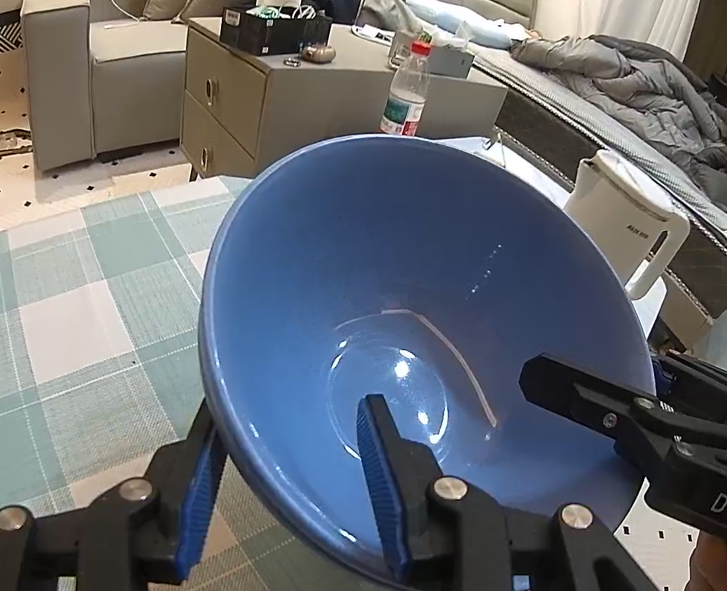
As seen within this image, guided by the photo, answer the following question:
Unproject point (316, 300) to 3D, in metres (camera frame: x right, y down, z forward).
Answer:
(-0.019, 0.002, 0.168)

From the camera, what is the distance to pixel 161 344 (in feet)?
0.90

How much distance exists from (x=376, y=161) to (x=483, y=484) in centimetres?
13.9

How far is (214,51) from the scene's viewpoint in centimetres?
73.8

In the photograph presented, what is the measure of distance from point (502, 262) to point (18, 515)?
0.20 meters

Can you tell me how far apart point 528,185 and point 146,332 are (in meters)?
0.26

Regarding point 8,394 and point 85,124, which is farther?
point 85,124

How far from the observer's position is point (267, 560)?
0.20 metres

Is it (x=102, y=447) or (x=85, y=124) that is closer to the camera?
(x=102, y=447)

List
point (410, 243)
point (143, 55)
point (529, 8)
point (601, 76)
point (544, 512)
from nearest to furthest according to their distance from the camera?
point (544, 512), point (410, 243), point (143, 55), point (601, 76), point (529, 8)

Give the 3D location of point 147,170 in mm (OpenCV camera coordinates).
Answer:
(-639, -380, 1135)

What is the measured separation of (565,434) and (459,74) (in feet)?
3.09

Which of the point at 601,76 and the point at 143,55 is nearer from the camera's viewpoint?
the point at 143,55

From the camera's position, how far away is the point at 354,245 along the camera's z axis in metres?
0.18

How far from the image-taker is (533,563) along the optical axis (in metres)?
0.07

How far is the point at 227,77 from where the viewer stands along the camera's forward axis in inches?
28.63

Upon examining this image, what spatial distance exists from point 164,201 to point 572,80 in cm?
208.3

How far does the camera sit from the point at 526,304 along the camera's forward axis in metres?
0.19

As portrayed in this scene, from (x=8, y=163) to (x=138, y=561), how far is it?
4.916 feet

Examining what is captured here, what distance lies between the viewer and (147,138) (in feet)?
3.71

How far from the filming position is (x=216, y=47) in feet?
2.38

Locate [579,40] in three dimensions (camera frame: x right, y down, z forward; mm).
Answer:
(1136, -1245, 1683)

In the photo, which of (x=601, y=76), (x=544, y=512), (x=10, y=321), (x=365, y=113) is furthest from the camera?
(x=601, y=76)
